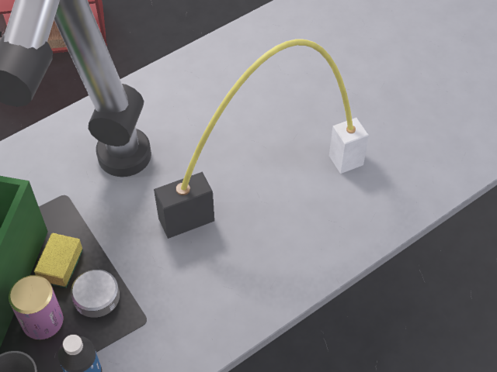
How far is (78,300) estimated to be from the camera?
149.2 cm

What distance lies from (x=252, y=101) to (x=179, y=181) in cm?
34.1

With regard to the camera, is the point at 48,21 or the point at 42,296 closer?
the point at 48,21

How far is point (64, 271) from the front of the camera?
1521 millimetres

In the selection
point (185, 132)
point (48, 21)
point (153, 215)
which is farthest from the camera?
point (185, 132)

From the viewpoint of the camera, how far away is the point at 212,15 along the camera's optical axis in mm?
3019

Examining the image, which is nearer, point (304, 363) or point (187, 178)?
point (187, 178)

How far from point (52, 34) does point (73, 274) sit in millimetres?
1595

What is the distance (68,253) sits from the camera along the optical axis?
5.061 ft

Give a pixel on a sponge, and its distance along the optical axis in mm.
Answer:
(59, 260), 1535 mm

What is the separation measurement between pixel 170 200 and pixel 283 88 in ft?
1.463

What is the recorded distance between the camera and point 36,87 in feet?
4.266

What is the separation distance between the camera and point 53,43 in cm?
289.1

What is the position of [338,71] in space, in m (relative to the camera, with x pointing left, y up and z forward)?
(-0.165, 0.211, 1.532)

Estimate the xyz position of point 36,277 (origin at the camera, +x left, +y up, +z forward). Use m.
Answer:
(0.367, -0.158, 1.435)

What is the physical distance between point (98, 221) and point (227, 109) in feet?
1.255

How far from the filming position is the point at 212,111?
1799mm

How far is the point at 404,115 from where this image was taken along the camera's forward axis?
179.1 centimetres
